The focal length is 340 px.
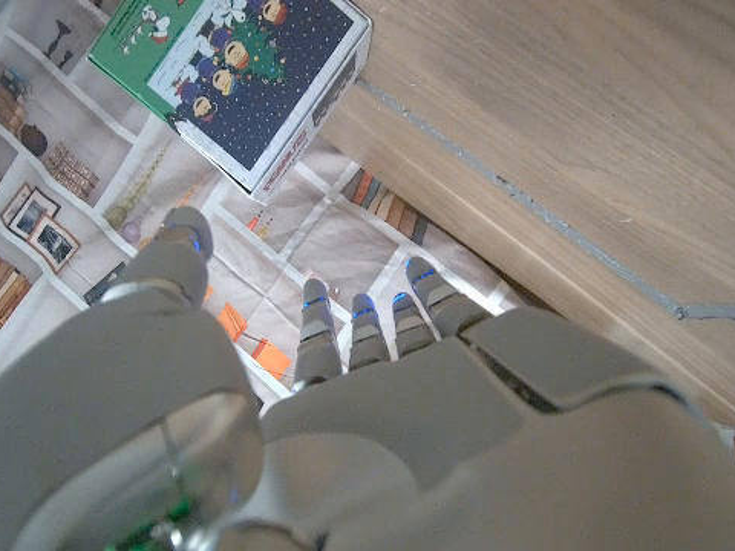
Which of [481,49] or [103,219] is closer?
[481,49]

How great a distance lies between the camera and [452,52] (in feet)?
0.770

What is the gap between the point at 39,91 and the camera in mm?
711

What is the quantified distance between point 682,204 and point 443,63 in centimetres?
16.9

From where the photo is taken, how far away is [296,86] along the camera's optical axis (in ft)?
0.848

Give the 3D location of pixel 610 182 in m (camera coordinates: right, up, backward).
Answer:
(0.159, 0.056, -0.235)

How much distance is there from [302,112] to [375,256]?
0.326 metres

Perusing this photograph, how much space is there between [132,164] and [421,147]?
608 mm

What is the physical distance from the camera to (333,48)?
0.852 feet

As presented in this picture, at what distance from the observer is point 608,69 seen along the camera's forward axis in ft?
0.572

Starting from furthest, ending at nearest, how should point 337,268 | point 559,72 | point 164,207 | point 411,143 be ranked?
point 164,207 > point 337,268 > point 411,143 > point 559,72

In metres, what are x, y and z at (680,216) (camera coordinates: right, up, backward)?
(0.189, 0.032, -0.217)

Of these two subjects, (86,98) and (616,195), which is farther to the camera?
(86,98)

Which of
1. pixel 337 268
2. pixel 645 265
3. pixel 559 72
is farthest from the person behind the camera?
pixel 337 268

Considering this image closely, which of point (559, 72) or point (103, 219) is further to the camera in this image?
point (103, 219)

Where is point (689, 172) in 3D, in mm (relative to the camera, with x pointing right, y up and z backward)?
(168, 49, -189)

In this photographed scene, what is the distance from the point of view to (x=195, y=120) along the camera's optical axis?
253 millimetres

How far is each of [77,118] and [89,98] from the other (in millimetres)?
46

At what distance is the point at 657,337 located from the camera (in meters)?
0.367

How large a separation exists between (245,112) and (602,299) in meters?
0.393

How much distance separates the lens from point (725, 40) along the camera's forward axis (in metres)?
0.136

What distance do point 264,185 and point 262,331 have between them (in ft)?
1.184

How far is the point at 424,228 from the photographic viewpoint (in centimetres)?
57.0
